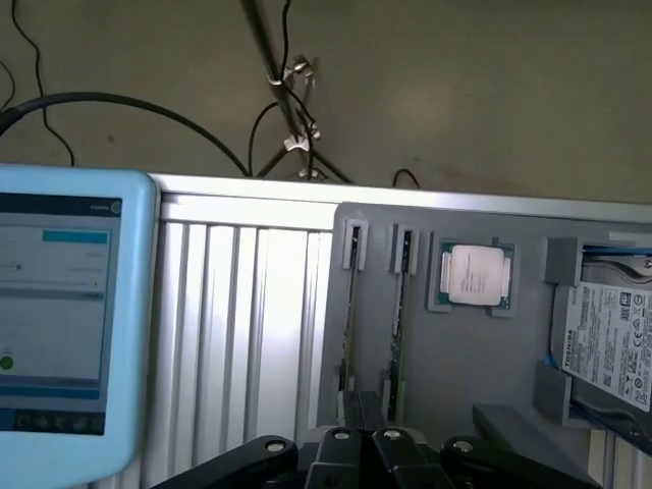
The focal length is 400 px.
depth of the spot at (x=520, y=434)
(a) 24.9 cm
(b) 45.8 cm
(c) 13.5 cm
a
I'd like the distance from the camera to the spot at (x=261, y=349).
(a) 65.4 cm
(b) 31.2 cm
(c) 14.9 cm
b
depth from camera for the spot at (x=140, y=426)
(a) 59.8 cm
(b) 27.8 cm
b
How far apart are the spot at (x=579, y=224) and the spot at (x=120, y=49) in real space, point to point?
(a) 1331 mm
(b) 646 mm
a
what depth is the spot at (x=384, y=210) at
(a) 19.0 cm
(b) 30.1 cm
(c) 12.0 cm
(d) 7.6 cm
b
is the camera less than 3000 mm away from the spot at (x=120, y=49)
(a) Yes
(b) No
a
